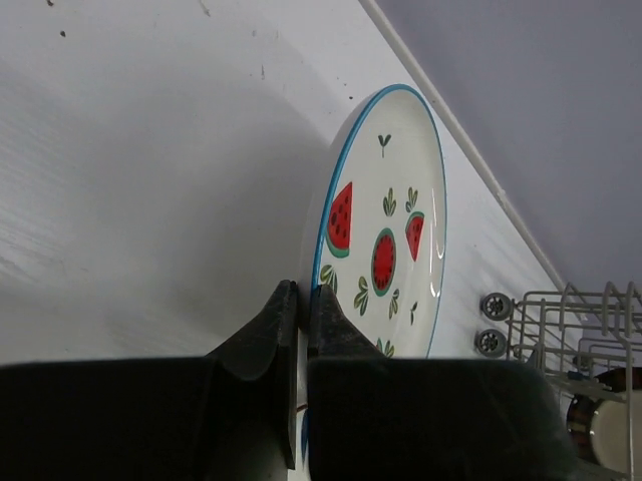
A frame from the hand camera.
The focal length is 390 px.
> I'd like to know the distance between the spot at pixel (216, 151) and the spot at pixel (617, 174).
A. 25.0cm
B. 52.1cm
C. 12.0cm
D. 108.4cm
B
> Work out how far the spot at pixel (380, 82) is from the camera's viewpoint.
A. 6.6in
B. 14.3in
B
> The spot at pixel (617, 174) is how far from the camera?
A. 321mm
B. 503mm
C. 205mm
B
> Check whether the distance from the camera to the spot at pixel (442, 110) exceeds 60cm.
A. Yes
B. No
B
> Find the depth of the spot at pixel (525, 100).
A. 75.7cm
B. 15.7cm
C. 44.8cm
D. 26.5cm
C
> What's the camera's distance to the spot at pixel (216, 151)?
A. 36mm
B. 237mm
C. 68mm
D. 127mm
B
